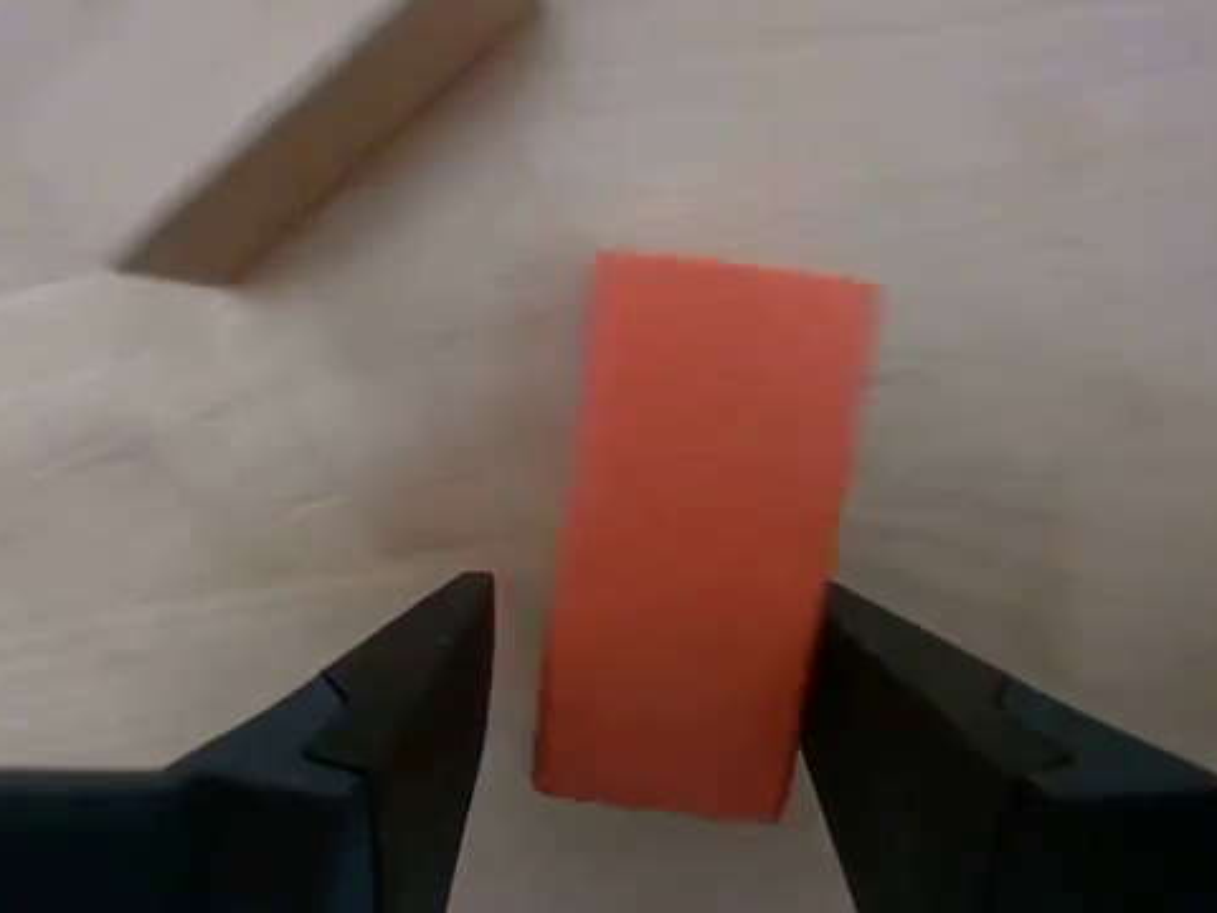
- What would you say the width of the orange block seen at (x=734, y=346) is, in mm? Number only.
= 30
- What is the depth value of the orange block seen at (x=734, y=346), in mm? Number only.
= 89
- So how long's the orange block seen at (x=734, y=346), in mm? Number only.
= 61
